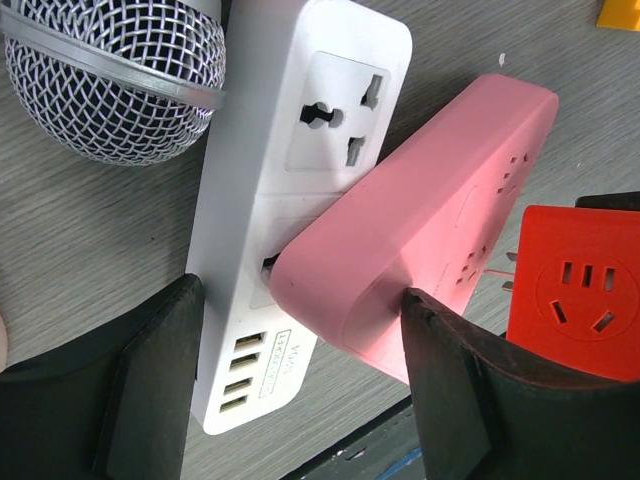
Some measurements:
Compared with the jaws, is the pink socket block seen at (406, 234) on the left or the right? right
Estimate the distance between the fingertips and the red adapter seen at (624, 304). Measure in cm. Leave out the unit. 10.4
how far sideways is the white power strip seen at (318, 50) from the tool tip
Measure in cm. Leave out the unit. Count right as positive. 0.4
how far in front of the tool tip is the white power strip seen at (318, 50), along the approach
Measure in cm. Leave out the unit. 3.0
